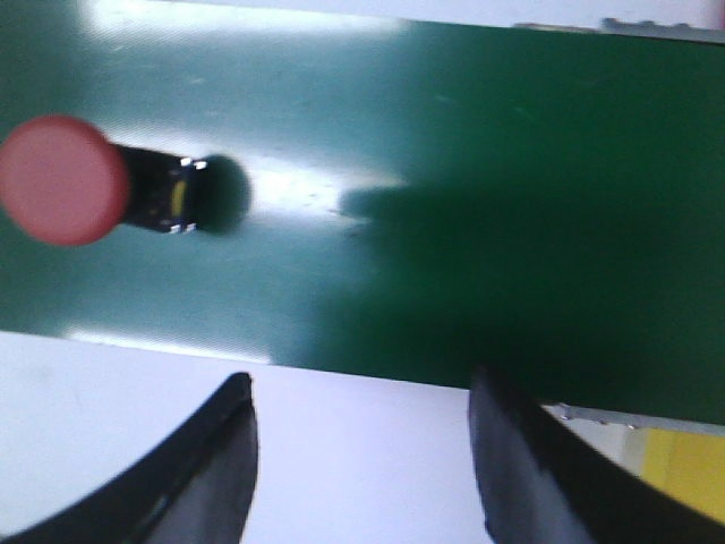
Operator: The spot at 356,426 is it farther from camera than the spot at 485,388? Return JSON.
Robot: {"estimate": true}
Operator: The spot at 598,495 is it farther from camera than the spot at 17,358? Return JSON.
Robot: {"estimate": false}
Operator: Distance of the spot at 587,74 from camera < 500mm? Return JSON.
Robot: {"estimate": true}
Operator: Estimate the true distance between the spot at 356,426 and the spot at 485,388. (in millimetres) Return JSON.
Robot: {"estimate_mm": 225}
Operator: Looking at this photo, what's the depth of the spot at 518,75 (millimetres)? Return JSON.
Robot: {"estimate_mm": 221}
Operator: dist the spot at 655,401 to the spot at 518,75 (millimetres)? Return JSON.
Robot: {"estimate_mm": 143}
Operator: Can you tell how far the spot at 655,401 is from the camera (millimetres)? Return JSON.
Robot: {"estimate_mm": 230}
